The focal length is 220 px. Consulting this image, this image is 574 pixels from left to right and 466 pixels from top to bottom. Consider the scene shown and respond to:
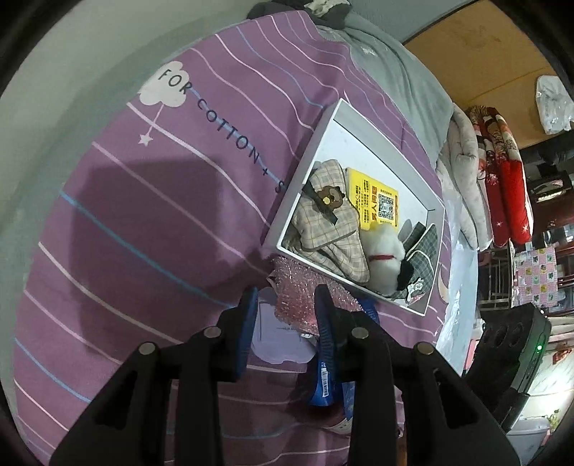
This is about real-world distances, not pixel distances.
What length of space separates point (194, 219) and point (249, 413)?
173 mm

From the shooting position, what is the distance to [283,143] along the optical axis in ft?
0.71

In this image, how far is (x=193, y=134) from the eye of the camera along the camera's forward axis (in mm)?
155

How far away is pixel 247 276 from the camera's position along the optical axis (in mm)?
183

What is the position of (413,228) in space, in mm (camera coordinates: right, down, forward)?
(205, -14, 307)

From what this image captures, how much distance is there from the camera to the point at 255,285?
0.611 feet

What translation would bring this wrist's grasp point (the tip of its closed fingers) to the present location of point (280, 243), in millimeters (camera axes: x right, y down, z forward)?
(-3, -30, 49)

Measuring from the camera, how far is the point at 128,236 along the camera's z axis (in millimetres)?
124

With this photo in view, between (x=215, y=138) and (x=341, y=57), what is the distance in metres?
0.27

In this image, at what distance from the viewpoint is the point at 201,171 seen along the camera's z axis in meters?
0.16

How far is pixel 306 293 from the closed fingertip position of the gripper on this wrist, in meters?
0.04

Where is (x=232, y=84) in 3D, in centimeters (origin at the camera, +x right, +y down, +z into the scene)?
(-5.2, -15.1, 17.7)

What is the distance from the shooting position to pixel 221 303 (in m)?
0.16

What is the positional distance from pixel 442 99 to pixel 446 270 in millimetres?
672

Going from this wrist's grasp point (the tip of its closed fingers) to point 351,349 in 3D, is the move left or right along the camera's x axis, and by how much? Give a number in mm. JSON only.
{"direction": "right", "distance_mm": 26}

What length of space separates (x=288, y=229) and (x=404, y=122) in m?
0.41

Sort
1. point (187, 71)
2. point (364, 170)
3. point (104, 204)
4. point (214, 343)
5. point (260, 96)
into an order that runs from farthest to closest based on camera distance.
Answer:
point (364, 170) → point (260, 96) → point (187, 71) → point (104, 204) → point (214, 343)

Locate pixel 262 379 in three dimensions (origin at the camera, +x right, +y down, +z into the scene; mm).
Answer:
(-19, 118, 155)

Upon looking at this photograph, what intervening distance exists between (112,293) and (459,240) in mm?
1102

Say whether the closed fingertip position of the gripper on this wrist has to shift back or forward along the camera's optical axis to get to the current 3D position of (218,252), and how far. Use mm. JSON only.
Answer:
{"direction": "forward", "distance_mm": 38}

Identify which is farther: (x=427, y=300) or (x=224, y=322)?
(x=427, y=300)

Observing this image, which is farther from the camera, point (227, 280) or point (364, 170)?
point (364, 170)

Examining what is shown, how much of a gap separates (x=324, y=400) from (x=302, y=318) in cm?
9.0

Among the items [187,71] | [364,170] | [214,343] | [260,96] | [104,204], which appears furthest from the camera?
[364,170]

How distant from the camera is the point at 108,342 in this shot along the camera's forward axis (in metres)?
0.10

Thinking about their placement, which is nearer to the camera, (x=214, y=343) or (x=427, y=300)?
(x=214, y=343)

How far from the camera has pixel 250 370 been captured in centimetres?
15.1
